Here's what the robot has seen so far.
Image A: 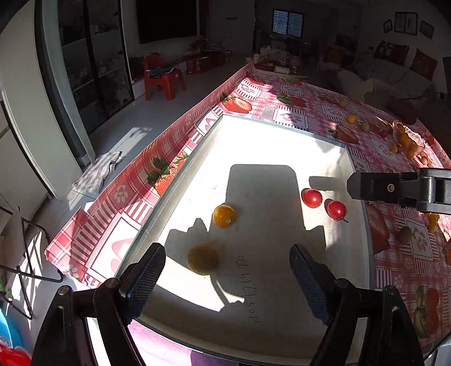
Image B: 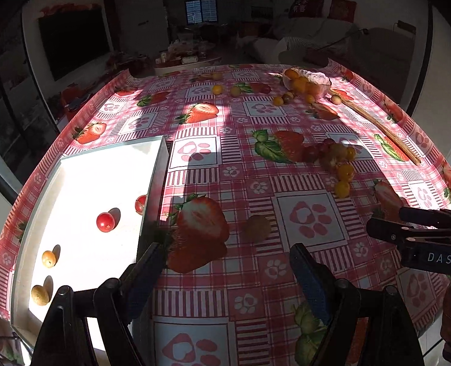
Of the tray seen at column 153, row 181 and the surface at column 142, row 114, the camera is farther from the surface at column 142, row 114.
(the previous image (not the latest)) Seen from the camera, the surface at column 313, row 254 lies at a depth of 16.0 cm.
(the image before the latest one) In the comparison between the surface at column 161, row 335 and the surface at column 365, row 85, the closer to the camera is the surface at column 161, row 335.
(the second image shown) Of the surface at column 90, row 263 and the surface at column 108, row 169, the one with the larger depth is the surface at column 108, row 169.
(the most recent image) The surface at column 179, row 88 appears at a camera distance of 45.1 cm.
